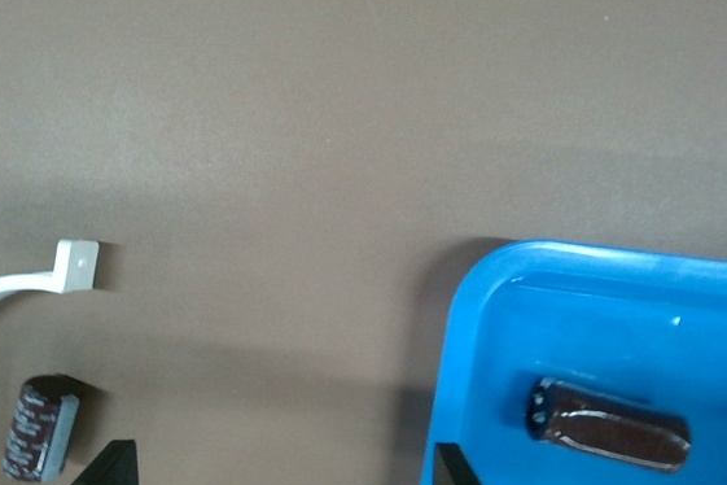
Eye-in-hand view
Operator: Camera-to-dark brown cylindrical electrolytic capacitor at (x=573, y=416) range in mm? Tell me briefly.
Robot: Depth: 218 mm.
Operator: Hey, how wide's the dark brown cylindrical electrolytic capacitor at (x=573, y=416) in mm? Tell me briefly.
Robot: Roughly 26 mm.
